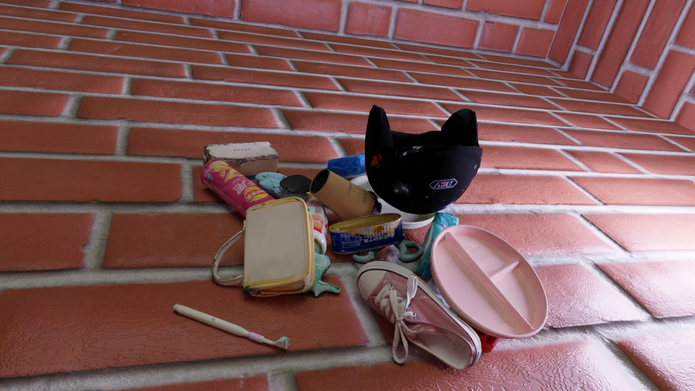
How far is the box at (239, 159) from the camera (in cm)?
119.5
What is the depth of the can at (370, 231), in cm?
98.3
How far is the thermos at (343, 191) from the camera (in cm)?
103.8
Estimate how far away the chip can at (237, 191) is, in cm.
104.6
